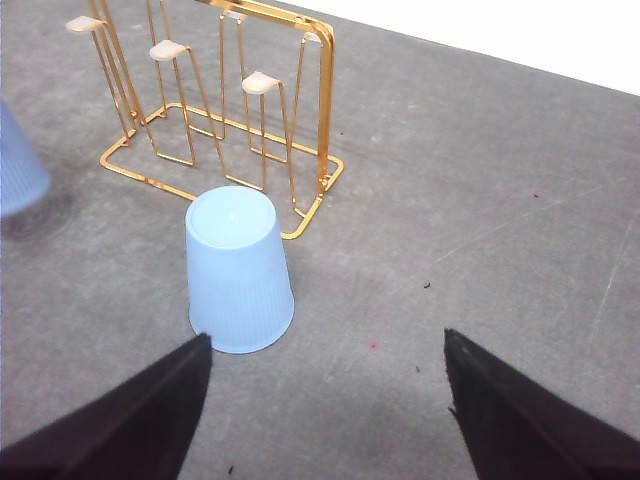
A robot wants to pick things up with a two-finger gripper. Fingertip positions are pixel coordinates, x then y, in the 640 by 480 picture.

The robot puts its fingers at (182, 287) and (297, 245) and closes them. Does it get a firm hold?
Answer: Yes

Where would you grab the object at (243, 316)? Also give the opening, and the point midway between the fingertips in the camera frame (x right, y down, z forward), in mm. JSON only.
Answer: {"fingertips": [[170, 265], [296, 248]], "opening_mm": 84, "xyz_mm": [-63, 12, 305]}

